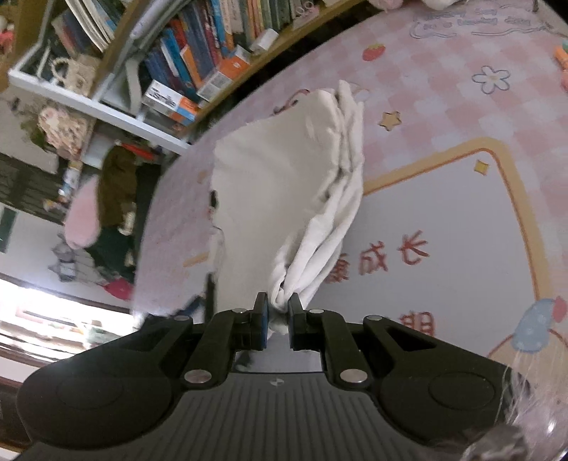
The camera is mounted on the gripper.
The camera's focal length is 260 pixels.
Prompt: Let me know the depth of the spot at [327, 149]. Measure in cm.
Response: 25.3cm

Prompt: Give me the direct distance from the spot at [390, 35] to the spot at [222, 107]. Measure in cm.
Response: 46.8cm

Prompt: Which is at a greater distance from the camera, the spot at [435, 204] or the spot at [384, 227]?
Response: the spot at [384, 227]

Prompt: Please tell me the depth of the spot at [348, 256] as seen from the camera. Measure in cm.
Response: 23.3cm

Prompt: How far is the spot at [390, 35] from where the picture was taken in cm?
Response: 26.2cm

Prompt: How far does the spot at [222, 107] lie from the point of view of this shot in cm?
Response: 62.3cm

Prompt: Compute the depth of the spot at [56, 199] in camera coordinates. Measure in cm.
Response: 162.7cm

